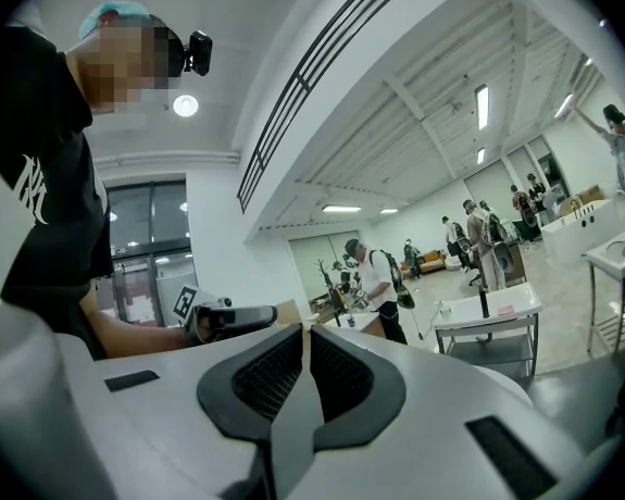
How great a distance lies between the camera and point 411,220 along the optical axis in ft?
18.613

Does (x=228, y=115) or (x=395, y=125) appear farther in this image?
(x=228, y=115)

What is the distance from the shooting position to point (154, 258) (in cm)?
273.0

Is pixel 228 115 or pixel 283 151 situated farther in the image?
pixel 228 115

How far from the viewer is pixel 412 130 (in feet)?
6.276

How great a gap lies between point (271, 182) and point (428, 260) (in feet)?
18.954

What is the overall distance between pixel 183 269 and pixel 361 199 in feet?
14.979

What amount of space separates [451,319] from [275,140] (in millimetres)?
3051

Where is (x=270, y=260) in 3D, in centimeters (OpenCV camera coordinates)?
(-106.5, 26.4, 403.3)

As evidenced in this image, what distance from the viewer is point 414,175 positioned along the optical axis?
11.841 feet

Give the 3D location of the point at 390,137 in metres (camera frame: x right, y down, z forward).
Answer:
(1.211, -1.709, 2.076)

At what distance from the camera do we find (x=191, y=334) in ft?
0.690

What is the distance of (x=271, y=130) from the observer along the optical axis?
226.0 cm

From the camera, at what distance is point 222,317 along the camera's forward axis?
23.1cm

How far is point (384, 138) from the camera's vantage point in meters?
2.080

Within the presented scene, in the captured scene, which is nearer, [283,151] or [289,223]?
[283,151]

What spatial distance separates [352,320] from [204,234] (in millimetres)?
3505

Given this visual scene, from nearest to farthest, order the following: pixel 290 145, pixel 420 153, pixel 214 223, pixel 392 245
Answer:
1. pixel 290 145
2. pixel 420 153
3. pixel 214 223
4. pixel 392 245

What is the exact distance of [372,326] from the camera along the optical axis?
159.1 cm

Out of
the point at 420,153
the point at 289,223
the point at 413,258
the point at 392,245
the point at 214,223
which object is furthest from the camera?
the point at 392,245

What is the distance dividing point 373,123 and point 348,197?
79.91 inches

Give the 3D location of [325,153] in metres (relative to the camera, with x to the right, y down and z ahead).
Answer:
(0.194, -1.374, 2.130)

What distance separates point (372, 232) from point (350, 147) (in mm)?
4928
